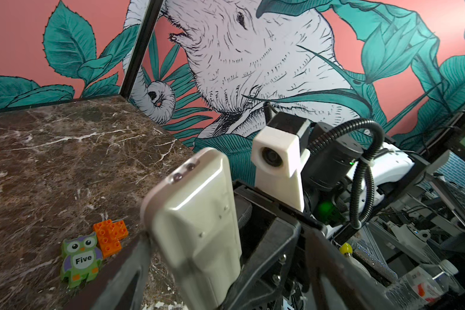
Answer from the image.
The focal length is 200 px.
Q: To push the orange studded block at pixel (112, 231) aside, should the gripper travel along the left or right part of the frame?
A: left
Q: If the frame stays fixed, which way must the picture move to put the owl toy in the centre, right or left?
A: right
